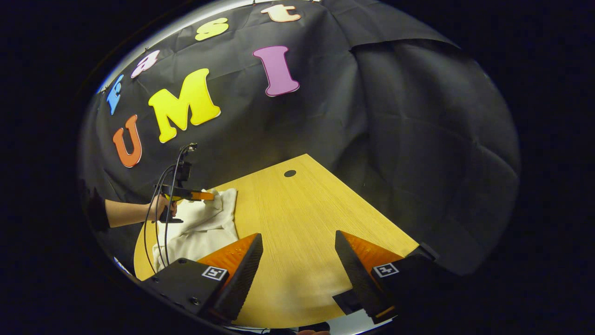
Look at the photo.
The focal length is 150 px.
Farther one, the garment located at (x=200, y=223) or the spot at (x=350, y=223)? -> the garment located at (x=200, y=223)
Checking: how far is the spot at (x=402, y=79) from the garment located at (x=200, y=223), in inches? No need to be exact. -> approx. 40 in
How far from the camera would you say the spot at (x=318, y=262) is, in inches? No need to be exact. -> approx. 11 in
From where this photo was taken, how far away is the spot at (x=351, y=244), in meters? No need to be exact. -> approx. 0.11 m
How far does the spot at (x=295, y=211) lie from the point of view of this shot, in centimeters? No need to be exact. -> approx. 44 cm
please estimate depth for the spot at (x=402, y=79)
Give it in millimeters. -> approx. 382 mm
